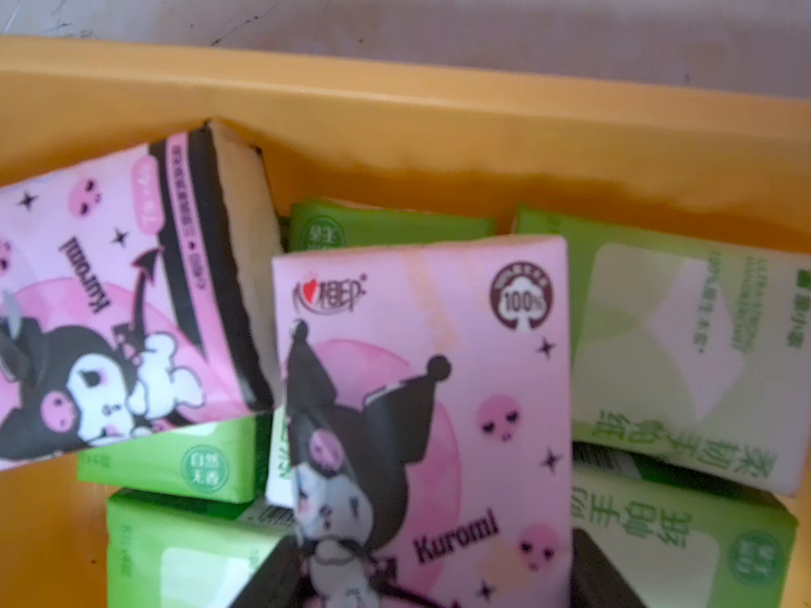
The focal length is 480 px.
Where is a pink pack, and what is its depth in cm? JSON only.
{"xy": [421, 336], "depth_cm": 7.7}
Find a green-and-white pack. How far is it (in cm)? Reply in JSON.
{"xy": [699, 322], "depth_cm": 10.0}
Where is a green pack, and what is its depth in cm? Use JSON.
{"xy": [190, 548], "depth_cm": 12.3}
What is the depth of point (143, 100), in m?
0.087
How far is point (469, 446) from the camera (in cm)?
7.7
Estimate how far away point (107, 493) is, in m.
0.153
